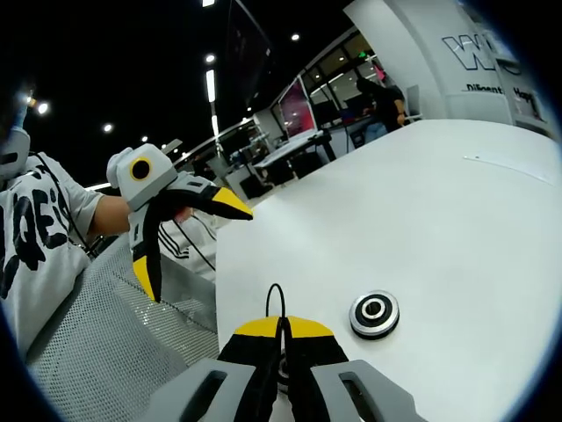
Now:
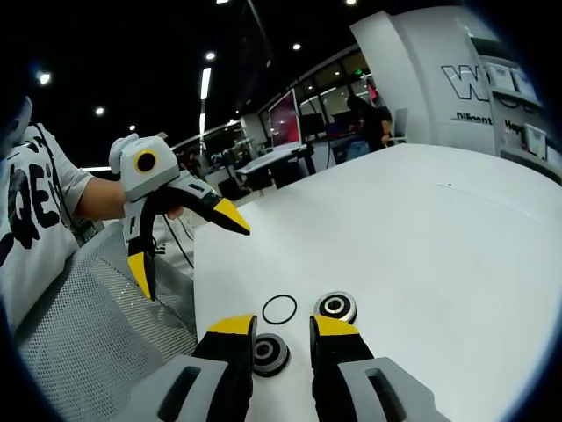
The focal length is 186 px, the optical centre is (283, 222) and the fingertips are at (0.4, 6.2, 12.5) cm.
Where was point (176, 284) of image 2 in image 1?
[197, 290]
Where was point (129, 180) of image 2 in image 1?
[128, 190]
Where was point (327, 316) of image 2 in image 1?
[365, 322]
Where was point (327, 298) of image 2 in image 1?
[365, 299]
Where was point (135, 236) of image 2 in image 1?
[139, 242]
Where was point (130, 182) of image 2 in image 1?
[129, 192]
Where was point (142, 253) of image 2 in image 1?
[145, 257]
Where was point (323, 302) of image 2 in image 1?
[360, 305]
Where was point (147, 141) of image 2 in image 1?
[140, 150]
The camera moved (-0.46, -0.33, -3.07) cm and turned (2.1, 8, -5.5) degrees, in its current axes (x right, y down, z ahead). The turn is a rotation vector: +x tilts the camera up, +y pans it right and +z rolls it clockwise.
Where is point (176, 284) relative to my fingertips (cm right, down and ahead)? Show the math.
In image 1: (197, 290)
Lens distortion: too large to triangulate
Estimated depth ≈ 28.6 cm
Right of the camera ≈ -19.3 cm
Down from the camera ≈ 11.2 cm
Offset = (right, down, depth) - fingertips = (-19.3, 11.2, 28.6) - (0.4, 6.2, 12.5) = (-19.7, 5.0, 16.1) cm
Would closing now pinch that exact spot? no
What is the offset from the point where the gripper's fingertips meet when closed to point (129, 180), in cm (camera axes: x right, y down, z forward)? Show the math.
In image 1: (128, 190)
Lens distortion: large, but it mostly cancels out here
Corrected for the turn = (128, 190) rotated by (-2.1, -8, 5.5) degrees = (84, 175)
Disparity in x = 84 - 129 = -45 px
Pixels from centre = 84 - 283 = -199 px
Depth = (focal length · move right - pixels from centre · move ahead) / disparity = (186 · (-0.46) - (-199) · (-3.07)) / (-45) = (-85.56 - 610.93) / (-45) = -696.49 / (-45) = 15.5 cm
Right of the camera ≈ -17.6 cm
Down from the camera ≈ -4.8 cm
Offset = (right, down, depth) - fingertips = (-17.6, -4.8, 15.5) - (0.4, 6.2, 12.5) = (-18.0, -11.0, 3.0) cm
Would closing now pinch that exact spot? no
